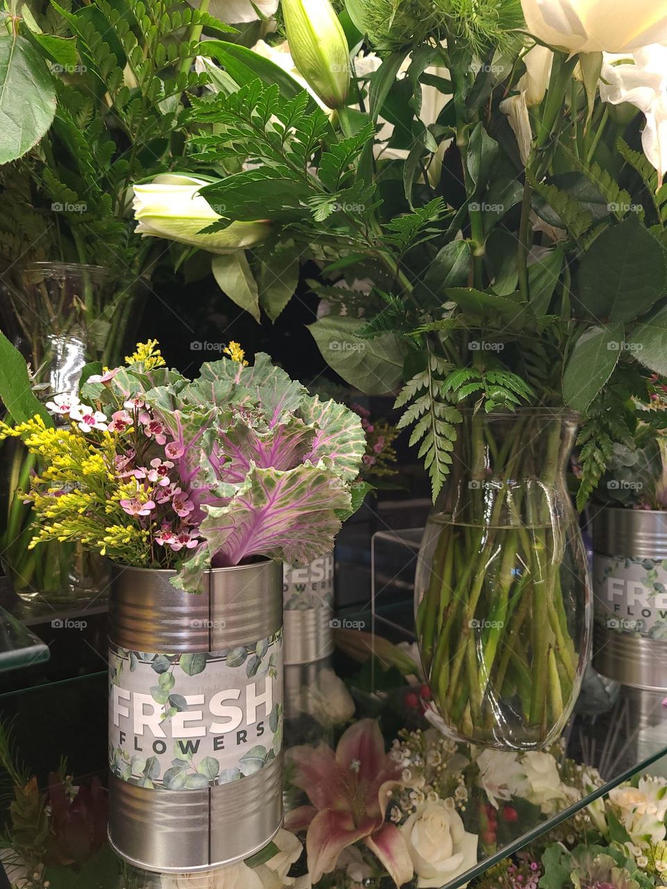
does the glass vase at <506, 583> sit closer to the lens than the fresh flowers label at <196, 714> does nope
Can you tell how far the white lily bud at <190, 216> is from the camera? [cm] 66.1 cm
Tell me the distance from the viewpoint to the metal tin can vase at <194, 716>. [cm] 56.5 cm
